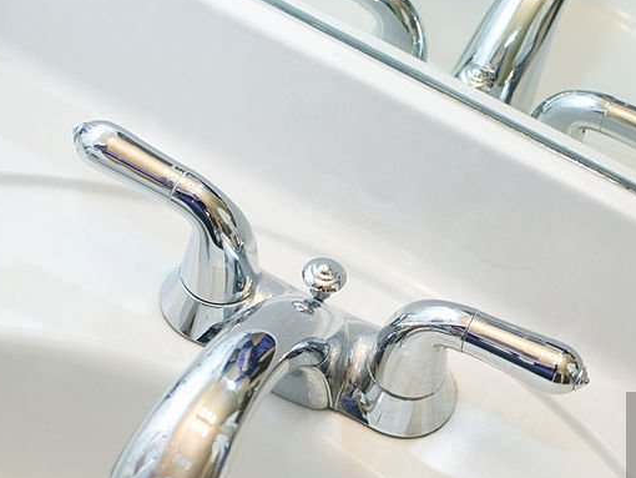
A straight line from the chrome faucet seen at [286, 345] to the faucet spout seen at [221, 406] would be 2.3 in long.
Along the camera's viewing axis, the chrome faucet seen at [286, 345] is 26.4 in out.
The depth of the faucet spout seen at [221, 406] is 24.6 in.
